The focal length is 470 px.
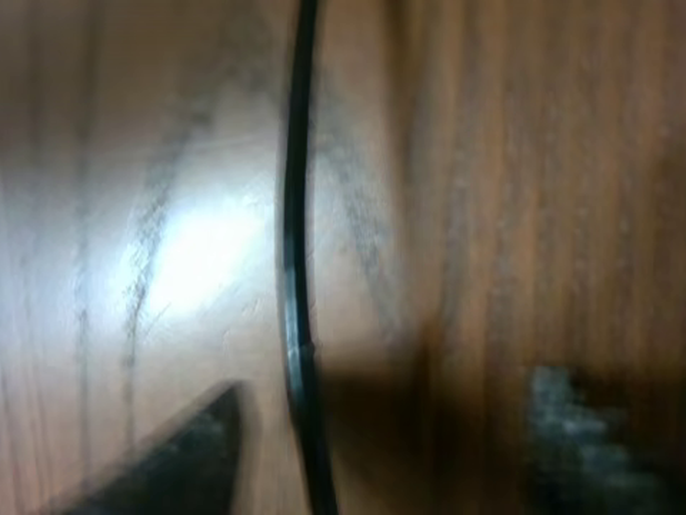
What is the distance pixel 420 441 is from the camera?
10.3 cm

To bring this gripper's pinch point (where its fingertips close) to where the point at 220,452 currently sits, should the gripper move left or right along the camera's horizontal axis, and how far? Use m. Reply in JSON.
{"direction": "left", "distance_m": 0.026}

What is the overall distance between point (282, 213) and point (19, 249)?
0.070m

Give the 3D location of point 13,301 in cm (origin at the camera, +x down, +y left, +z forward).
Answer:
(1.1, 8.4, 12.3)

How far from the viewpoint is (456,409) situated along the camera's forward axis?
0.100m

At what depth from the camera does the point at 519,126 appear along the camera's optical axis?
92 mm

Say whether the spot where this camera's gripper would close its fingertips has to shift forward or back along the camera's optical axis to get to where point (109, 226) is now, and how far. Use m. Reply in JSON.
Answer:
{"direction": "forward", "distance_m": 0.020}

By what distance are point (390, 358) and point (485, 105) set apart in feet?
0.189

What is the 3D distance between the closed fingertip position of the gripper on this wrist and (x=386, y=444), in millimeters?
13

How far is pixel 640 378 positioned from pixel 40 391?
144mm

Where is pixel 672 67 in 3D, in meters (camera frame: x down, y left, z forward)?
(-0.037, -0.064, 0.084)

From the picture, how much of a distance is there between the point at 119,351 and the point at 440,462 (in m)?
0.082

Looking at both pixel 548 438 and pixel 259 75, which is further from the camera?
pixel 259 75

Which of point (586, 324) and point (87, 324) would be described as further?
point (87, 324)

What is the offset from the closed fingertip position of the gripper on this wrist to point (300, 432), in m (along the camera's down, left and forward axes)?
(0.007, 0.016, 0.015)

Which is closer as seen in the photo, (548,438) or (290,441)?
(548,438)

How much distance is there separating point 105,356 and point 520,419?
100 mm

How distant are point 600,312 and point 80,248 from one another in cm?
12.1

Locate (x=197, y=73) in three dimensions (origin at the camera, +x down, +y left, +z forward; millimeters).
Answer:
(-42, 33, 107)

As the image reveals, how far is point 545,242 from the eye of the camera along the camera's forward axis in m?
0.093

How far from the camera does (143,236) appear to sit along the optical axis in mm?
113

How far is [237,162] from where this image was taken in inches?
4.20

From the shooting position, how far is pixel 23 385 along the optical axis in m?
0.126

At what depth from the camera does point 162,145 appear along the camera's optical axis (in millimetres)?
110

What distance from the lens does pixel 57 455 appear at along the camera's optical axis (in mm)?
126
